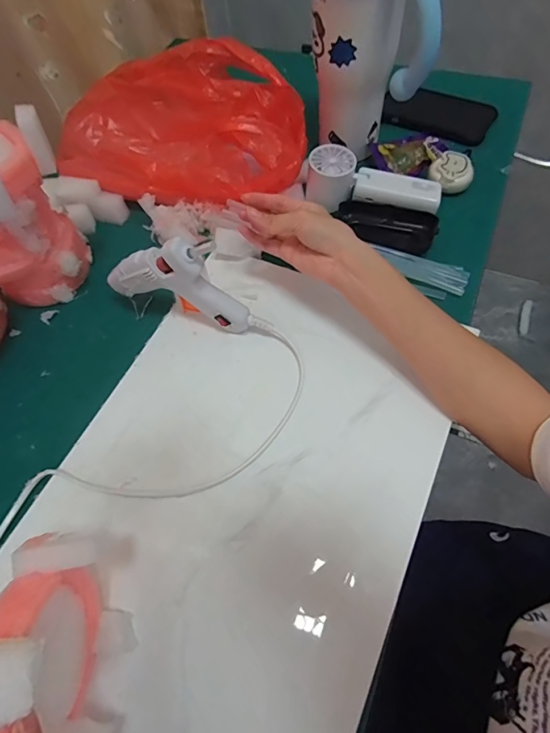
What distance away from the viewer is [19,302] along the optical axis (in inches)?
18.33

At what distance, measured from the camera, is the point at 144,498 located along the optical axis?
1.148ft

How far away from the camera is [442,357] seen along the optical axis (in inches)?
13.51

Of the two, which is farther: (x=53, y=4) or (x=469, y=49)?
(x=469, y=49)

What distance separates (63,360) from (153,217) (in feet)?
0.620

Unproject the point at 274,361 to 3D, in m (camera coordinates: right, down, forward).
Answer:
(-0.001, -0.005, 0.405)

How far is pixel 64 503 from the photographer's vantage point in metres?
0.352

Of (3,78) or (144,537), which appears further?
(3,78)

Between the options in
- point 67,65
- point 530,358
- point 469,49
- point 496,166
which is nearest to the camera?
point 496,166

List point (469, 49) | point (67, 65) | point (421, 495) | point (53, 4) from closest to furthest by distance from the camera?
point (421, 495)
point (53, 4)
point (67, 65)
point (469, 49)

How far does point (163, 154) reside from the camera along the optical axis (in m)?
0.512

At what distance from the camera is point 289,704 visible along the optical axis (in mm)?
280

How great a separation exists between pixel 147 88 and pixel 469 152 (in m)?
0.397

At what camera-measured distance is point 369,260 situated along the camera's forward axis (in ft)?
1.143

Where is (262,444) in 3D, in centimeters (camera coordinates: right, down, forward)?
(-1.1, 6.9, 36.8)

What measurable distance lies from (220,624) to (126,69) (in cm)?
59.7

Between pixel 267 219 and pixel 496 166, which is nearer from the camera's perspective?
pixel 267 219

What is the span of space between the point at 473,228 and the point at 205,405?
0.355 metres

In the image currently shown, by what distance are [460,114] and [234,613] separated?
63.4cm

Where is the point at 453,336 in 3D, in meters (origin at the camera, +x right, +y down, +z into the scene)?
(0.148, -0.025, 0.345)

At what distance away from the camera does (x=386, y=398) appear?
370 mm

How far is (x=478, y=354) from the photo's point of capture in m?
0.341

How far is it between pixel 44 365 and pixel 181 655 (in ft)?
0.995
